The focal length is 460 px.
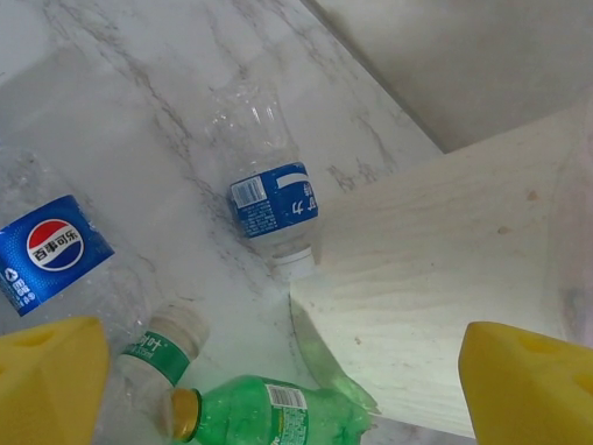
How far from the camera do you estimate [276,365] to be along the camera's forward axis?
387mm

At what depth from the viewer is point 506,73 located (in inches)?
22.52

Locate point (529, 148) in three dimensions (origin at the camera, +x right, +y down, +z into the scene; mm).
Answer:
(147, -47, 289)

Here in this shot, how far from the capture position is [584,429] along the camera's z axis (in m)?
0.061

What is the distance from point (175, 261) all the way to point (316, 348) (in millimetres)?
142

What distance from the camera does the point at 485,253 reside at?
0.902 feet

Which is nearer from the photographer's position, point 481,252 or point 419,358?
point 481,252

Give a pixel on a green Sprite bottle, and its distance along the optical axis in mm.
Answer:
(270, 428), 303 mm

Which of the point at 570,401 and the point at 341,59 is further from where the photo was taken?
the point at 341,59

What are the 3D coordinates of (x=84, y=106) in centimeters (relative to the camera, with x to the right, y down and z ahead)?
(-14.8, -8.1, 30.8)

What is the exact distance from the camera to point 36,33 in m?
0.292

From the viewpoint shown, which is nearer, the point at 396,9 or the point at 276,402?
the point at 276,402

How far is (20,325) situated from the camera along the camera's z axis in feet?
0.848

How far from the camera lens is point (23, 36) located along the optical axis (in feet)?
0.938

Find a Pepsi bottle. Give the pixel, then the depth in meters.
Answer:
[30,239], 0.220 meters

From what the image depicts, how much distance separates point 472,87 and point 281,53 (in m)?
0.289

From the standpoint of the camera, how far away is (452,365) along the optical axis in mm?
297

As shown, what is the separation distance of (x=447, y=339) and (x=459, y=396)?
43 mm

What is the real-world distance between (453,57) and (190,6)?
1.125 ft
